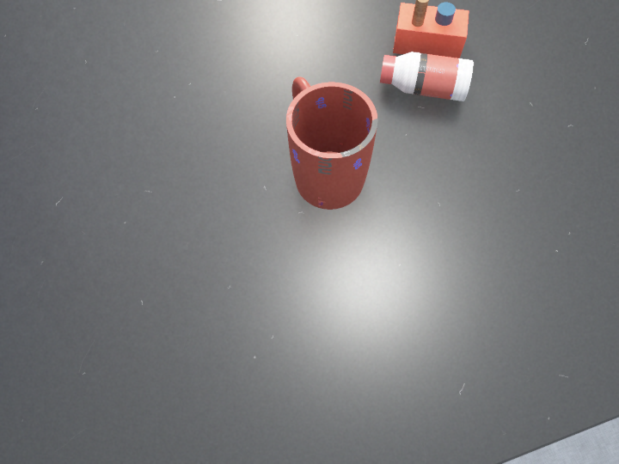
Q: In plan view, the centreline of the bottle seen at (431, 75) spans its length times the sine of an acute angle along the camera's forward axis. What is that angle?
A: ~11°.
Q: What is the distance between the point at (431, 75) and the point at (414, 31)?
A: ~2.5 inches.
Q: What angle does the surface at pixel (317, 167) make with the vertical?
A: ~0°.
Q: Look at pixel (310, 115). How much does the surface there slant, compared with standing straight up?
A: ~1°.
